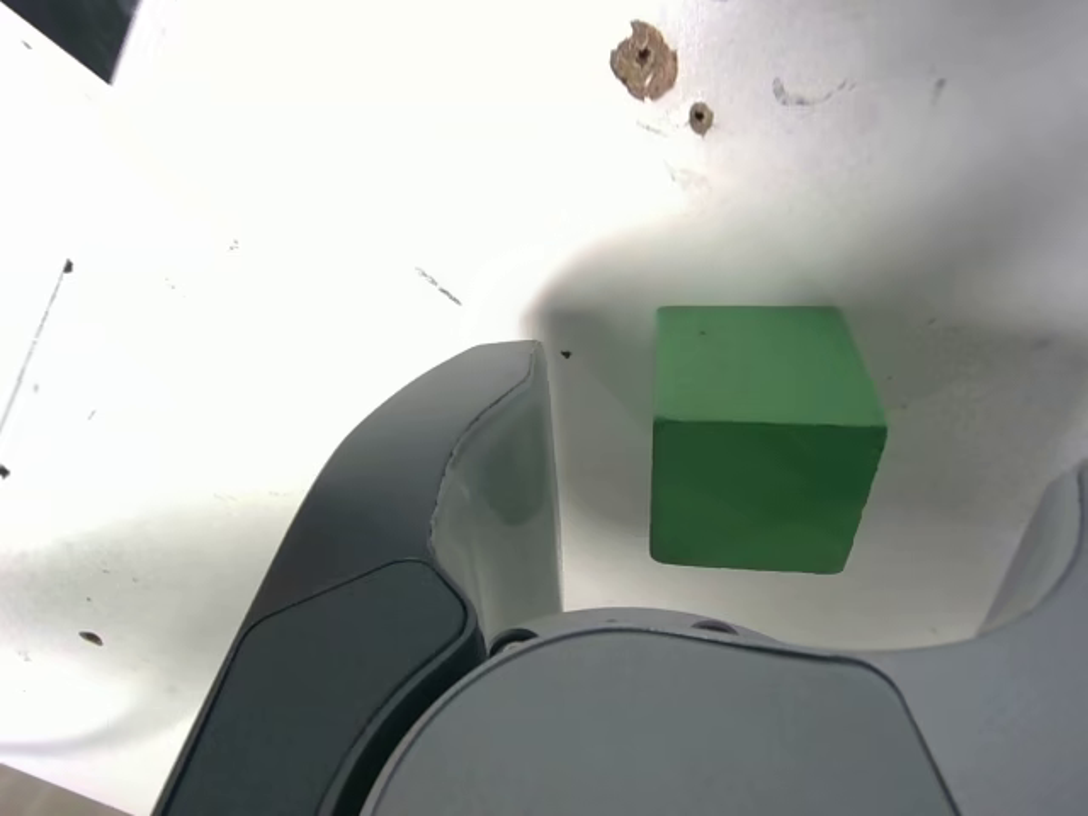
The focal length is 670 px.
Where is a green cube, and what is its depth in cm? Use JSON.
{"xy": [767, 439], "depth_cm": 11.5}
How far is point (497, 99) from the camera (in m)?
0.125
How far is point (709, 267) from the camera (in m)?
0.140
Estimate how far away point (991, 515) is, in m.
0.171
